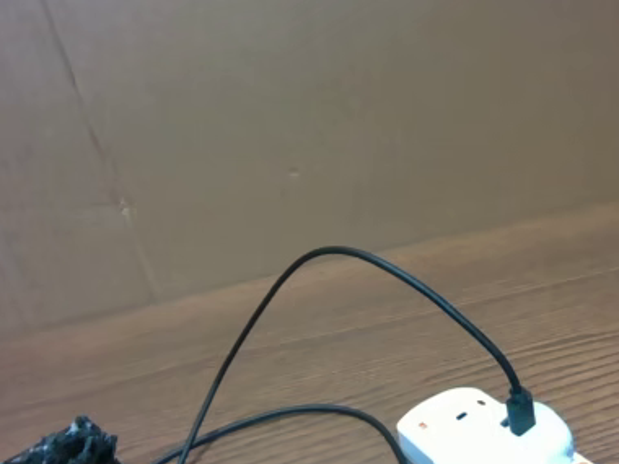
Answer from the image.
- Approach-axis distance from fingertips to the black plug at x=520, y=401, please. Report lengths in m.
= 0.137
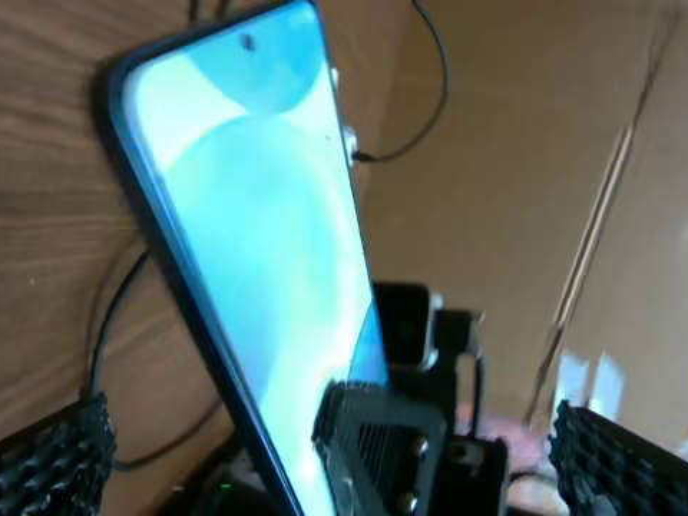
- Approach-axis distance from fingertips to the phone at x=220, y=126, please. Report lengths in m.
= 0.017
